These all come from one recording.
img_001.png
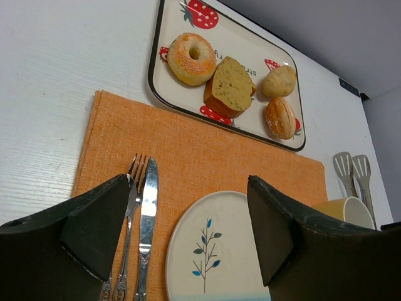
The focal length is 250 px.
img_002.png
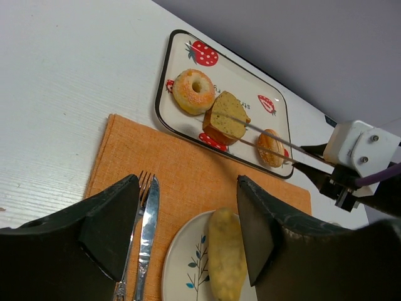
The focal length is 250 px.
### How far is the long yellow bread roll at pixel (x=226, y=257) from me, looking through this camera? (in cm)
33.7

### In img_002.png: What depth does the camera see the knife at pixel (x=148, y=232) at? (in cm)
33.2

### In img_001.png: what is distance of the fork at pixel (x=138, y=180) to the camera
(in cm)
31.2

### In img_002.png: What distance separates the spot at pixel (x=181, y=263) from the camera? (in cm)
33.6

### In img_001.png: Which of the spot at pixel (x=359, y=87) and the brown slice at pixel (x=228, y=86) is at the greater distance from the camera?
spot at pixel (x=359, y=87)

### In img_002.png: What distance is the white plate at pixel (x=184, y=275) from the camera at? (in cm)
33.2

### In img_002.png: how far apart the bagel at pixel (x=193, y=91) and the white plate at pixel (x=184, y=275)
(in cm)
30.2

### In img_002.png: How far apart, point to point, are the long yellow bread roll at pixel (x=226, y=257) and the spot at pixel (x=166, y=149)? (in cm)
18.1

